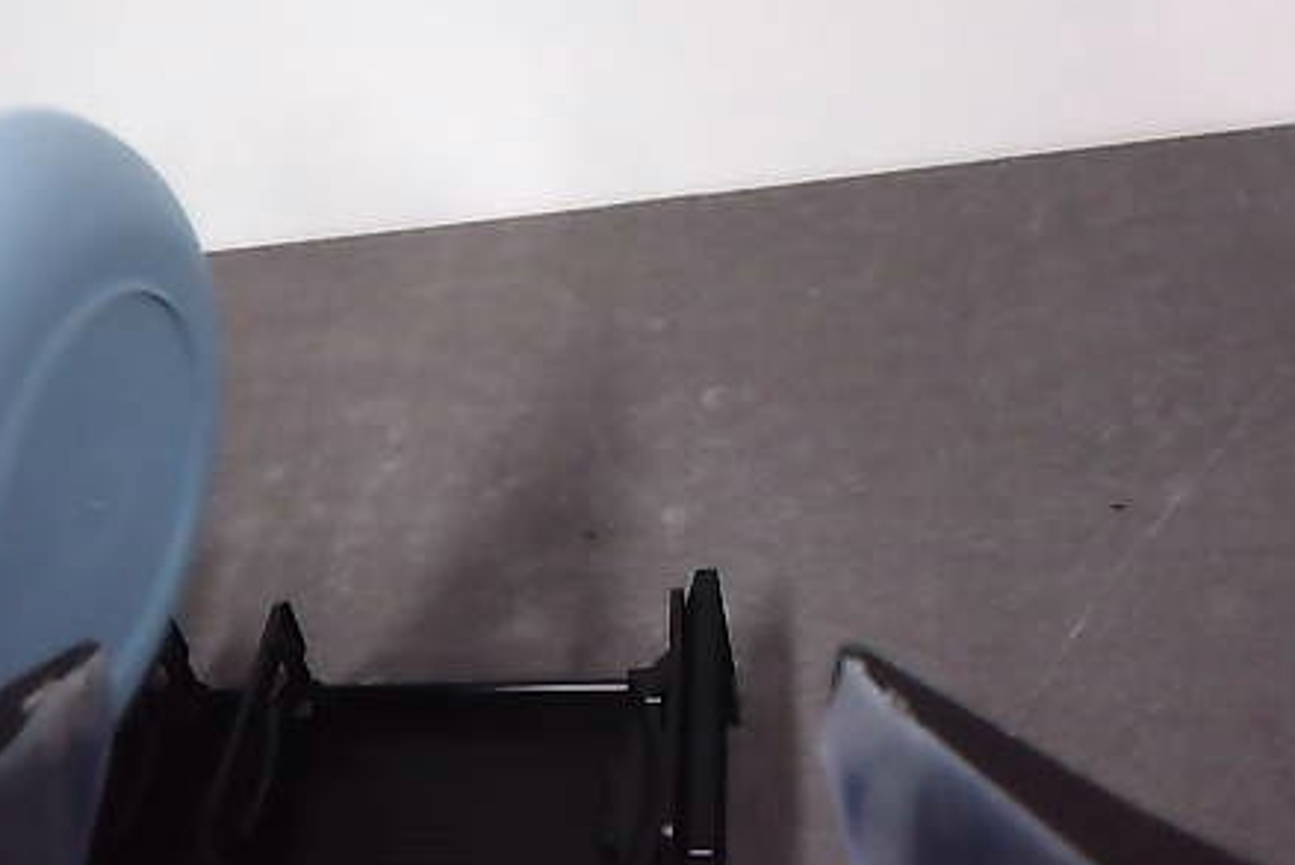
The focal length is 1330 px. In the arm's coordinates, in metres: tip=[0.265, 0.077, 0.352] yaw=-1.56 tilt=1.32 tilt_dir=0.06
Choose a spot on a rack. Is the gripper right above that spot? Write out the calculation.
Rack: pixel (449, 819)
Where the gripper would land: below the picture
Gap right in the picture ≈ -0.066 m
Gap up in the picture ≈ 0.234 m
Picture right, in the arm's axes = (cos(yaw), sin(yaw)) = (cos(-1.56), sin(-1.56)) = (0.011, -1.000)
Picture up, in the arm's axes = (-sin(yaw), cos(yaw)) = (1.000, 0.011)
Move = gap right · picture right + gap up · picture up = -0.066 · (0.011, -1.000) + 0.234 · (1.000, 0.011) = (0.233, 0.069) m
New position = tip + move = (0.265, 0.077) + (0.233, 0.069) = (0.498, 0.146) m
Length of the move = √(0.233² + 0.069²) = 0.243 m
Lined up (within 0.02 m)? 0.243 ≥ 0.02, so no
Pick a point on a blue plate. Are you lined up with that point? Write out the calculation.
Blue plate: pixel (7, 456)
Where the gripper would land: below the picture
Gap right in the picture ≈ -0.122 m
Gap up in the picture ≈ 0.152 m
Picture right, in the arm's axes = (cos(yaw), sin(yaw)) = (cos(-1.56), sin(-1.56)) = (0.011, -1.000)
Picture up, in the arm's axes = (-sin(yaw), cos(yaw)) = (1.000, 0.011)
Move = gap right · picture right + gap up · picture up = -0.122 · (0.011, -1.000) + 0.152 · (1.000, 0.011) = (0.151, 0.124) m
New position = tip + move = (0.265, 0.077) + (0.151, 0.124) = (0.416, 0.201) m
Length of the move = √(0.151² + 0.124²) = 0.195 m
Lined up (within 0.02 m)? 0.195 ≥ 0.02, so no
